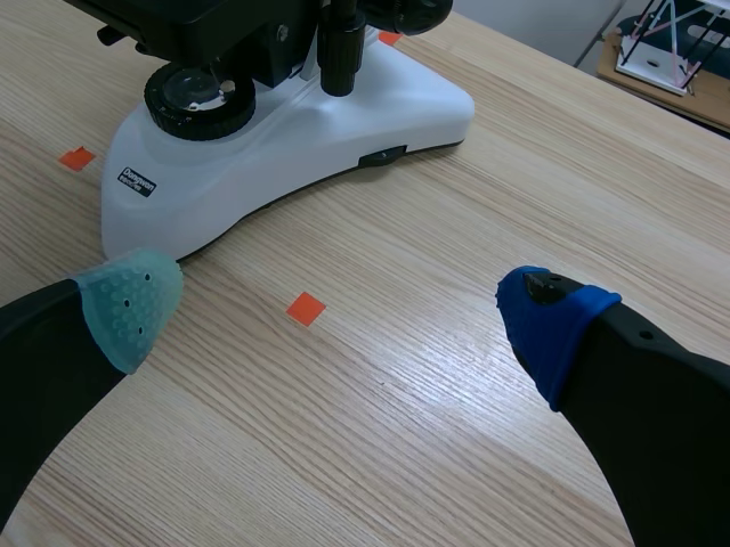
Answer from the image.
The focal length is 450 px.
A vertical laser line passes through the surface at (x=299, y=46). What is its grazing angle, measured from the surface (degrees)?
12 degrees

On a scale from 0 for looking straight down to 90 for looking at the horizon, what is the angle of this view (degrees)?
29 degrees

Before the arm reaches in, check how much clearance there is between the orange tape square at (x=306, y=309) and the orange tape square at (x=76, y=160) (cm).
20cm

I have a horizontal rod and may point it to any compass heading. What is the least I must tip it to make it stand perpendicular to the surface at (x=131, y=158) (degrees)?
72 degrees

